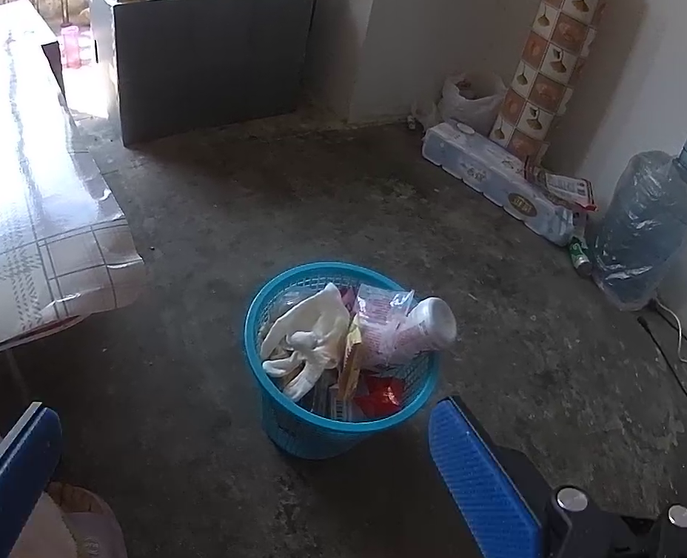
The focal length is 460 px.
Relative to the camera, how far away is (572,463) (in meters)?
0.766

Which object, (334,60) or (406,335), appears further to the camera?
(334,60)

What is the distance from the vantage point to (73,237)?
23.2cm

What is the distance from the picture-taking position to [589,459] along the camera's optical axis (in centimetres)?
78.1

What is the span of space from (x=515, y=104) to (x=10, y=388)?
1470 millimetres

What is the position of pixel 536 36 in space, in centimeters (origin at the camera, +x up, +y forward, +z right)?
(68.3, 110.7, 59.9)

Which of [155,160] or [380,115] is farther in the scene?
[380,115]

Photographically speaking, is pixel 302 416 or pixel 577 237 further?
pixel 577 237

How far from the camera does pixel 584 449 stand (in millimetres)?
794

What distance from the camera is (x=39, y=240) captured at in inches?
8.76

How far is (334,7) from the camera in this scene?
1211 mm

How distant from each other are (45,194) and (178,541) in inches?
20.10

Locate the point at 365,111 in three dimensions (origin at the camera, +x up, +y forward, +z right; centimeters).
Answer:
(52.7, 138.2, 8.5)

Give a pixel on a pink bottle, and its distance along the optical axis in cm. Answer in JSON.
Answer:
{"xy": [410, 328], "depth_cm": 54.3}

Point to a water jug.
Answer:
(643, 229)

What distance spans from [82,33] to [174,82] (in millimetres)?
1123

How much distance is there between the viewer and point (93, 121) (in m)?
1.139

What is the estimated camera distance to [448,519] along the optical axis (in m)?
0.648

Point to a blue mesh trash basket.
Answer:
(347,421)

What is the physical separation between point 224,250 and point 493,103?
1.016 meters

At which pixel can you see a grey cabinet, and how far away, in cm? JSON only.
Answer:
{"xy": [210, 51], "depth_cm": 102.9}
